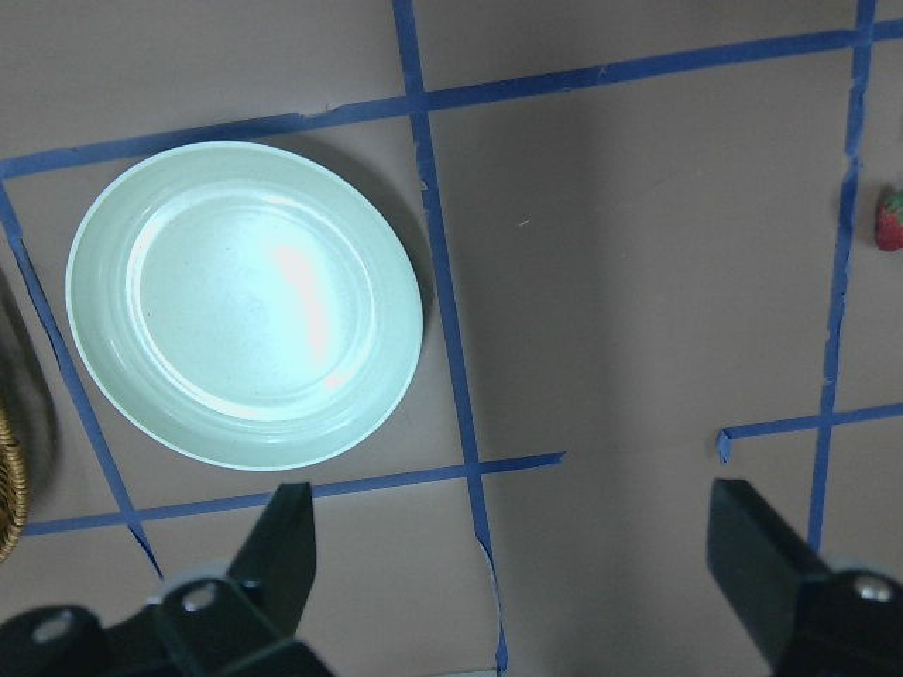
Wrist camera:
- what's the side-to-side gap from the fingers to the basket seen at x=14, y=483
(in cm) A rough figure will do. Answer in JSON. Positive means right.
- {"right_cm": -28}
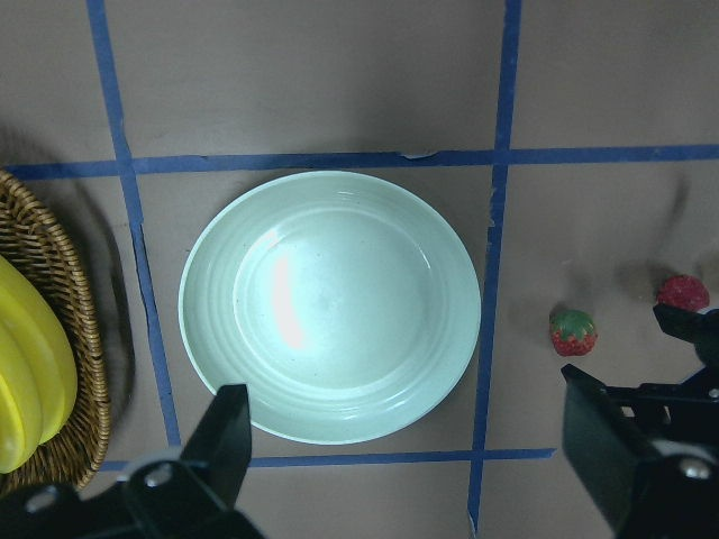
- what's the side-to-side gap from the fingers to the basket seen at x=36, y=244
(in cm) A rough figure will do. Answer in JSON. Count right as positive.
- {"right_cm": -23}
